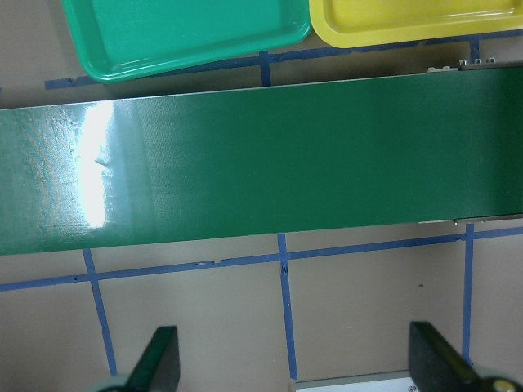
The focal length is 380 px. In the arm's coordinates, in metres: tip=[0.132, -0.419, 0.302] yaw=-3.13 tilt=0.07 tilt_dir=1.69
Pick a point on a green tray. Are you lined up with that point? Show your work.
Green tray: at (126, 40)
Spot straight below the gripper: (273, 210)
Error right in the picture: about -0.156 m
Error up in the picture: about 0.184 m
Picture right, in the arm's axes = (cos(yaw), sin(yaw)) = (cos(-3.13), sin(-3.13)) = (-1.000, -0.012)
Picture up, in the arm's axes = (-sin(yaw), cos(yaw)) = (0.012, -1.000)
Move = error right * picture right + error up * picture up = -0.156 * (-1.000, -0.012) + 0.184 * (0.012, -1.000) = (0.158, -0.182) m
Goal = tip + move = (0.132, -0.419) + (0.158, -0.182) = (0.290, -0.601) m
Length of the move = sqrt(0.158^2 + (-0.182)^2) = 0.241 m
Lined up (within 0.02 m)? 0.241 >= 0.02, so no
